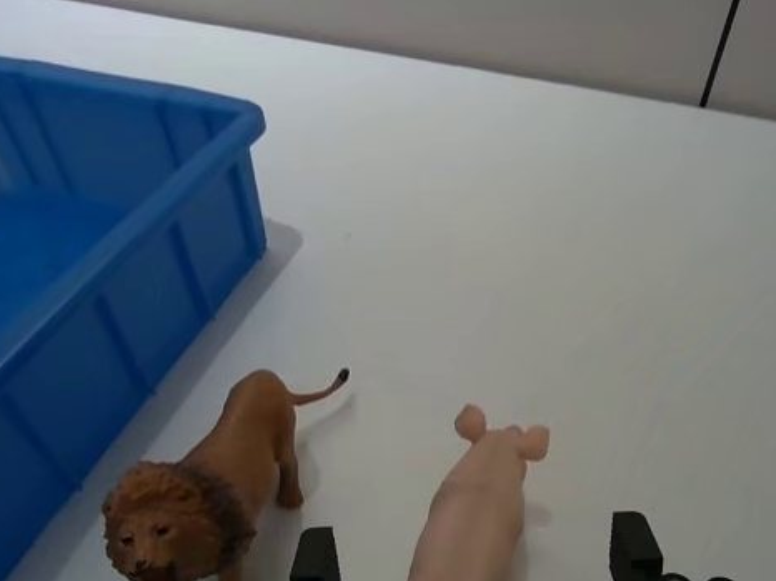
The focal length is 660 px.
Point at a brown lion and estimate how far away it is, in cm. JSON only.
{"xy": [208, 498], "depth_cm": 16.8}
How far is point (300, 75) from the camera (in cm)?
47.3
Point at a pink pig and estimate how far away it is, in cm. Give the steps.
Position in the image: (482, 498)
Edge pixels: (418, 539), (514, 566)
Apparent size = sqrt((514 - 418)^2 + (566 - 539)^2) = 100 px
True size ≈ 3.0 cm
Depth = focal length * true size / apparent size = 660 * 3.0 / 100 = 19.8 cm
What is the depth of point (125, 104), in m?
0.30
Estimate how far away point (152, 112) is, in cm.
30.3
